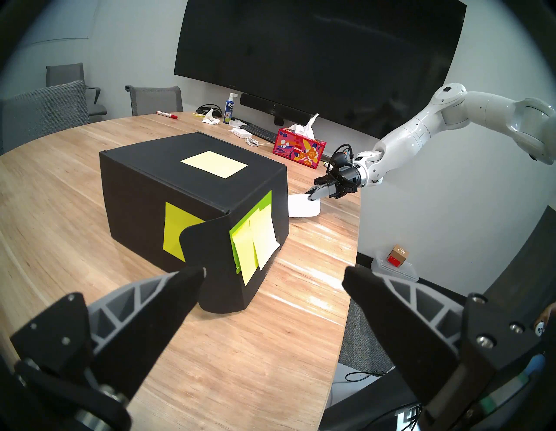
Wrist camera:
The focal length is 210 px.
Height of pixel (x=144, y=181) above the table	14 centimetres
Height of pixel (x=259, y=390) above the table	0 centimetres
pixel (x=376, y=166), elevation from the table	17 centimetres
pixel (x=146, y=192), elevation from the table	13 centimetres
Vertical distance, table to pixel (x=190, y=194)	15 centimetres
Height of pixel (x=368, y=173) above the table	15 centimetres
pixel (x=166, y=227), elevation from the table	9 centimetres
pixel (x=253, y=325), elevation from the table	0 centimetres
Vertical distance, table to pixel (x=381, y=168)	17 centimetres
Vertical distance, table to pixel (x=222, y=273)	8 centimetres
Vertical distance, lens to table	28 centimetres
